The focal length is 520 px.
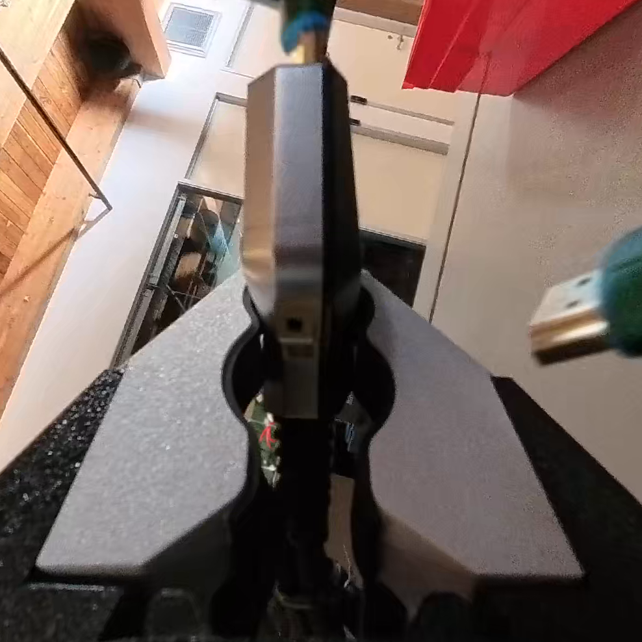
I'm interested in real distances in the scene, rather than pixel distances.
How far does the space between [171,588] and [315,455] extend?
4.3 cm

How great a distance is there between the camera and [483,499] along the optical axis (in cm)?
7.3

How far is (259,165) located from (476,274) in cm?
40.5

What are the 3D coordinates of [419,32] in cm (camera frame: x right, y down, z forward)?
(6.6, -19.6, 35.8)

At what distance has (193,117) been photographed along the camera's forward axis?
184.03 inches

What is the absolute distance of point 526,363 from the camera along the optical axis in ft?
0.967

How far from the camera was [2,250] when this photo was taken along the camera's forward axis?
155.85 inches

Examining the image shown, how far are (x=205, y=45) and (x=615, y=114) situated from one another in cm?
537.9

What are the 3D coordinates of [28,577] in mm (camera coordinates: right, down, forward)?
(-35, 30, 61)

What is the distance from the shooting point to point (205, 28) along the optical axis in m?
4.913

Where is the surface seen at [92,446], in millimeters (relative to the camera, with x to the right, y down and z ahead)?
(-35, 19, 78)

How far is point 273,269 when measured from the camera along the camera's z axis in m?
0.078

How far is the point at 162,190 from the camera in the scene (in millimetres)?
4472

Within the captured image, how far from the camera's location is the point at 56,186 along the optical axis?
14.082 ft

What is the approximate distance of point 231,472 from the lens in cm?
7.5
